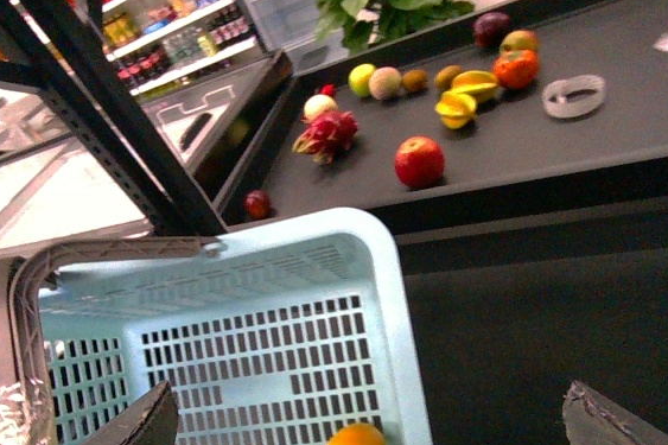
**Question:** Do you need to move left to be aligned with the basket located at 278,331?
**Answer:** Yes

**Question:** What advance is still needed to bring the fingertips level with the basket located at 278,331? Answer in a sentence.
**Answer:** Ignoring sideways offset, the basket located at 278,331 is ahead of the fingertips along the gripper's pointing direction by 36.4 cm.

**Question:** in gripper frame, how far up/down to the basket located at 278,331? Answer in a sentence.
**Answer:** The up/down move of the end effector in its own frame that lines it up with the basket located at 278,331 is 24.4 cm down.

